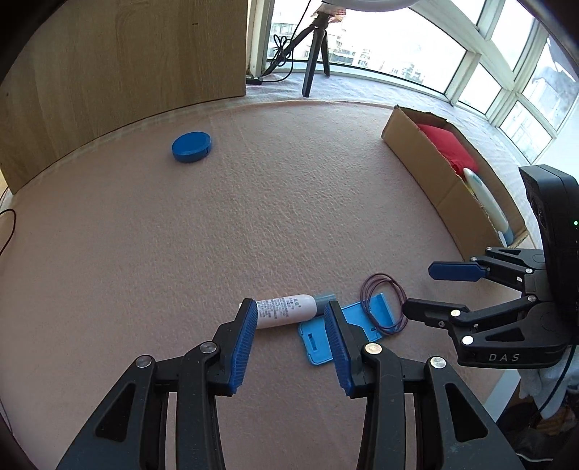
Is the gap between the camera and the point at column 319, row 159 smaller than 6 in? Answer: No.
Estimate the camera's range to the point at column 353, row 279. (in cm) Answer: Roughly 18.4 cm from the viewpoint.
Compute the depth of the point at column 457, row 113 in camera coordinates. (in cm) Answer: 60.4 cm.
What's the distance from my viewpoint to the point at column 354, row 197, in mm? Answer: Somewhere near 230 mm.
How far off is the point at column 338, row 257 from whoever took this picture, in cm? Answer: The depth is 19.2 cm.
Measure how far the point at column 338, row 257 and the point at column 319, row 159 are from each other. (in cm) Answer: approx 12.8 cm
